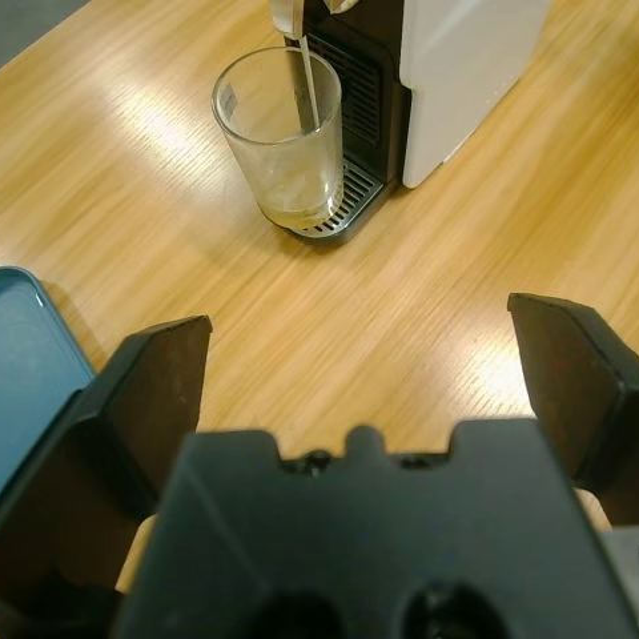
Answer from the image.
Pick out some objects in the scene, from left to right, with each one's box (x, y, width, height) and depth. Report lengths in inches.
1. clear drinking glass: [212, 47, 130, 182]; 9.3 in
2. black white coffee machine: [270, 0, 278, 240]; 8.6 in

